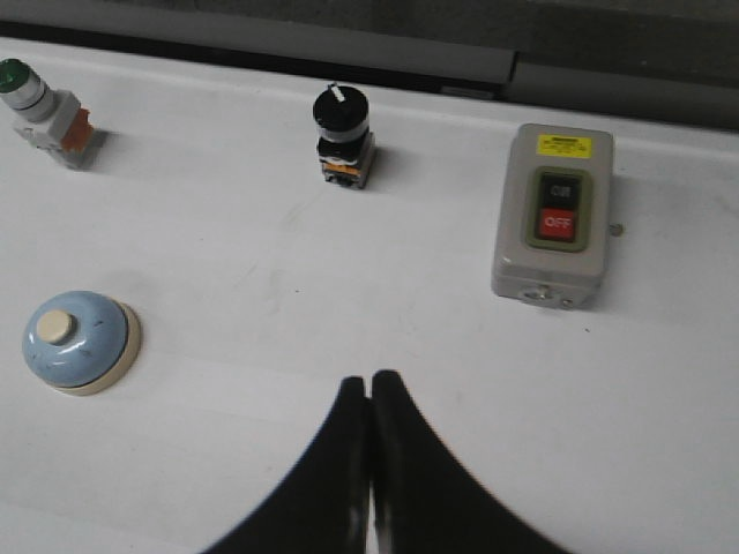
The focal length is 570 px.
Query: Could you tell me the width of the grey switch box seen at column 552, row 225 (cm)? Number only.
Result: 5.9
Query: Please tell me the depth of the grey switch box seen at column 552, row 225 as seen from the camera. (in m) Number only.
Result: 0.317
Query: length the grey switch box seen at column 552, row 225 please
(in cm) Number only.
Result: 10.9
